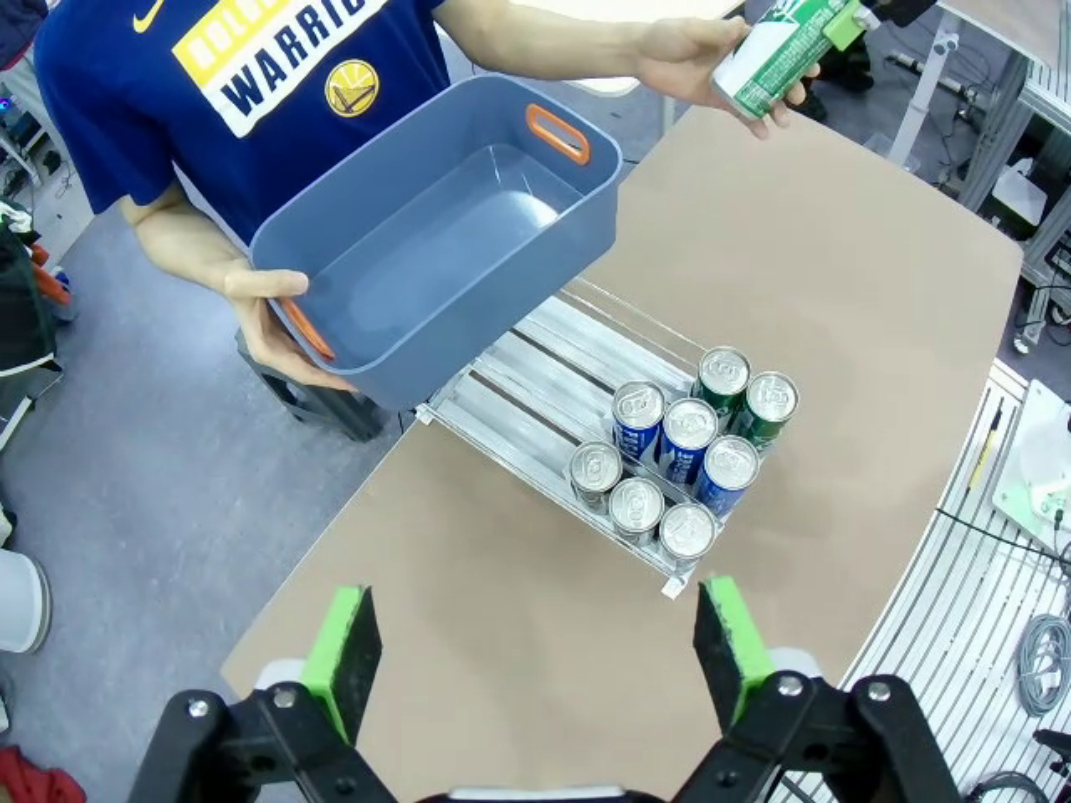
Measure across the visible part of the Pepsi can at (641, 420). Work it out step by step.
Actual span ≈ 4.4 cm
Edge pixels: (614, 420), (661, 420)
Apparent span = 661 - 614 = 47 px
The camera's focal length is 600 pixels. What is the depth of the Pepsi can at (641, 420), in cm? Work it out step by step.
Distance = focal length * actual span / apparent span = 600 * 4.4 / 47 = 56.2 cm
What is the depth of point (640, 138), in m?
2.03
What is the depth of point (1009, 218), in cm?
149.0
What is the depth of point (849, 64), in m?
1.96
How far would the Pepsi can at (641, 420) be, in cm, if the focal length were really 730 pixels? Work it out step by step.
Distance = focal length * actual span / apparent span = 730 * 4.4 / 47 = 68.3 cm
